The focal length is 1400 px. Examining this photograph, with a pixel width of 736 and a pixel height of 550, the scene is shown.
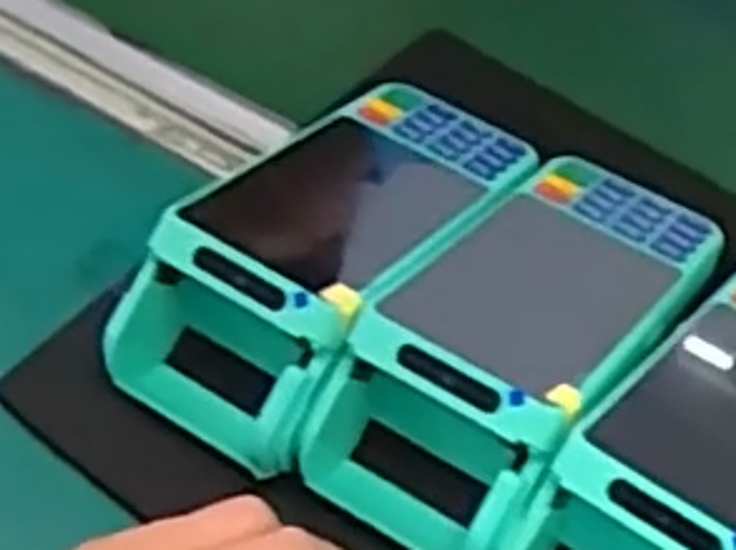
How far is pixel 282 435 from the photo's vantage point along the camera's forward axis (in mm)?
457

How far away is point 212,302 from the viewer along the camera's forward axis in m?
0.488

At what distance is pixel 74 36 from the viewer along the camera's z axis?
0.612m

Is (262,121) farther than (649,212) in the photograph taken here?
Yes

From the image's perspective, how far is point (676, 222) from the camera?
1.676 ft

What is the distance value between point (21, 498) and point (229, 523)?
11.9 centimetres

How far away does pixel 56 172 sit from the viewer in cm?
57.4

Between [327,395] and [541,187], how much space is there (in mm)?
124

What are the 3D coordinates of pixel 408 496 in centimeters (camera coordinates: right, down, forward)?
(1.3, 7.3, 45.8)

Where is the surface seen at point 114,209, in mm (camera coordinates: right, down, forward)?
(-98, -25, 548)

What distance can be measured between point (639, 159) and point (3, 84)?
273 mm

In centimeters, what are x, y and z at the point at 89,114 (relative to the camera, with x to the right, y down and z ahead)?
(-11.6, -6.7, 58.8)

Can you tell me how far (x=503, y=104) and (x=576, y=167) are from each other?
2.17 inches

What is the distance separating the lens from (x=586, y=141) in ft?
1.755

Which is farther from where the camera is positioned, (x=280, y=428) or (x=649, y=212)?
(x=649, y=212)

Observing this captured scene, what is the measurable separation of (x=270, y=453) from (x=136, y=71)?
0.685 ft

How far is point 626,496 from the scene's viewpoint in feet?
1.305

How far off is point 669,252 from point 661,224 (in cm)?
1.5

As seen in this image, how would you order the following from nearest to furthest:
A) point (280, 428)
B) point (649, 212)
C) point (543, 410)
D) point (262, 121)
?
point (543, 410), point (280, 428), point (649, 212), point (262, 121)

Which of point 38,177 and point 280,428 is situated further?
point 38,177

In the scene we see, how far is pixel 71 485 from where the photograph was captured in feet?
1.596

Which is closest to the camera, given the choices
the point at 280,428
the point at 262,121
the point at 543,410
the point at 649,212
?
the point at 543,410

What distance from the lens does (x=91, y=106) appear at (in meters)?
0.594
